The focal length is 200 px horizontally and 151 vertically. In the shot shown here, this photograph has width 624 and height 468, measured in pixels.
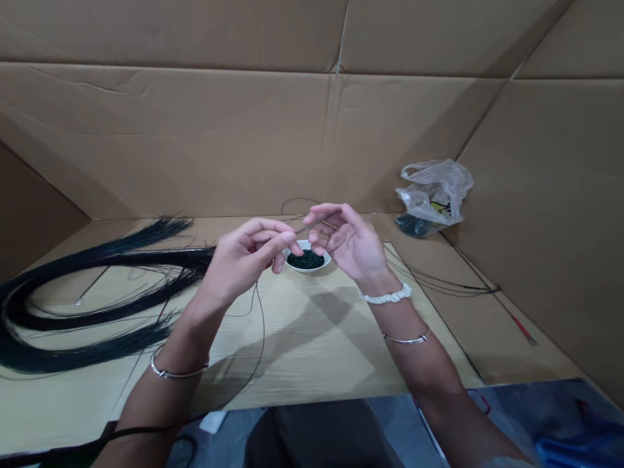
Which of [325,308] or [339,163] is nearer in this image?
[325,308]

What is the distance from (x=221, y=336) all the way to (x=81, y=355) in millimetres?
218

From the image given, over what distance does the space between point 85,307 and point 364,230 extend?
0.566 meters

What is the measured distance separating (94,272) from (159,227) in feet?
0.650

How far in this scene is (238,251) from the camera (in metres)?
0.193

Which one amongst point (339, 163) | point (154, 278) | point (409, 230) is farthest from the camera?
point (409, 230)

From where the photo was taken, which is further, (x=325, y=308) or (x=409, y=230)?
(x=409, y=230)

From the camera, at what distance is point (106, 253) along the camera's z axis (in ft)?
1.627

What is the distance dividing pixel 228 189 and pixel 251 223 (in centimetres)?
46.5

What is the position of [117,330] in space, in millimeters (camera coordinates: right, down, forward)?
(-349, 231, 349)

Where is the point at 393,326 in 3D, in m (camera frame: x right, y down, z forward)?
(0.104, 0.158, 0.263)

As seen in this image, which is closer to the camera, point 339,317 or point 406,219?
point 339,317

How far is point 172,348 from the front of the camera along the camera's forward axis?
192 millimetres

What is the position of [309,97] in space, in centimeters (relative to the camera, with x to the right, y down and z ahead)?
(-0.6, -38.2, 43.3)

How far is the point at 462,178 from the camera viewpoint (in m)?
0.498

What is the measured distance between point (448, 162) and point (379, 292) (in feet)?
1.556

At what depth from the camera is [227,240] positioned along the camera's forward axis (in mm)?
195

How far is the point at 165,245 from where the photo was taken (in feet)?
1.714

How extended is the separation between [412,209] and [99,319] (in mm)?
709

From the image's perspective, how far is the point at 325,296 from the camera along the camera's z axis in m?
0.437

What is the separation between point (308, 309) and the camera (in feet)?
1.330

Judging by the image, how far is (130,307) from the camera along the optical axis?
1.253 feet

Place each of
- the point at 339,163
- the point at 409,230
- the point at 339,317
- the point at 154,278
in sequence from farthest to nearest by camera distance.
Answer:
1. the point at 409,230
2. the point at 339,163
3. the point at 154,278
4. the point at 339,317
